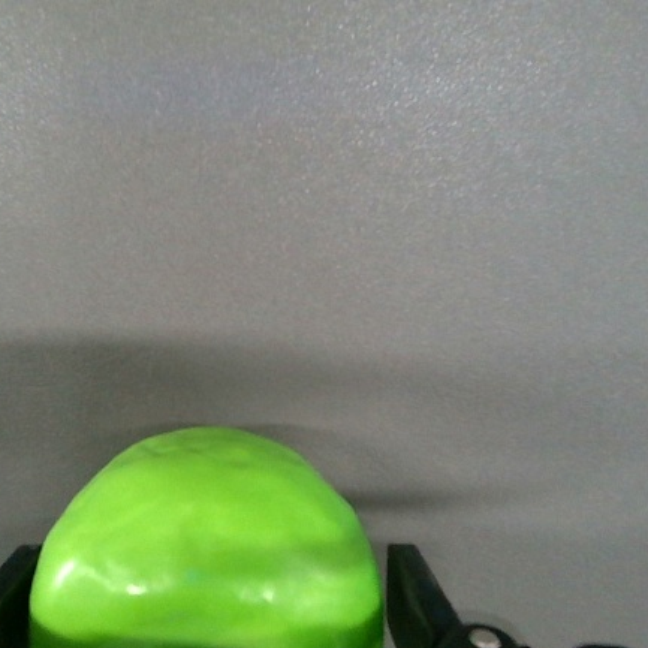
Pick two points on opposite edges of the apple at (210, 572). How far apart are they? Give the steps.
True size ≈ 7.1 cm
Opposite edges: (36, 572), (377, 572)
Size in the image = 377 − 36 = 341 px
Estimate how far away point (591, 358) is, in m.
0.160
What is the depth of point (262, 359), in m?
0.162
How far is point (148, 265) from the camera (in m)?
0.158
